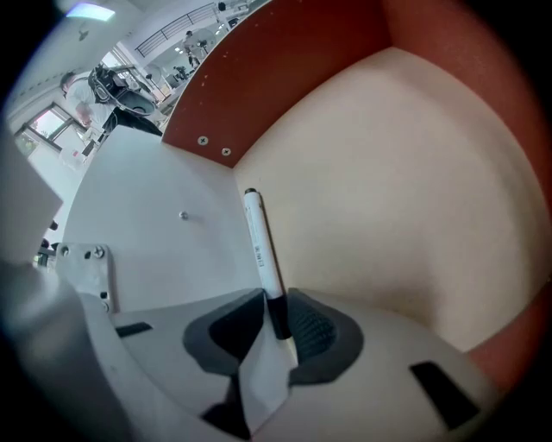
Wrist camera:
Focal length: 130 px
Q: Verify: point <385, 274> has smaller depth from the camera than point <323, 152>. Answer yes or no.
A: yes
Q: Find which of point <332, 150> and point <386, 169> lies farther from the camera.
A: point <332, 150>
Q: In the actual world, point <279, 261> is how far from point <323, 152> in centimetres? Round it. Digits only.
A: 11
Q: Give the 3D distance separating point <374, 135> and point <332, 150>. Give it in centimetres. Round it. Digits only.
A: 4
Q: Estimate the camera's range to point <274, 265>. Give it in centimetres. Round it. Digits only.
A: 12
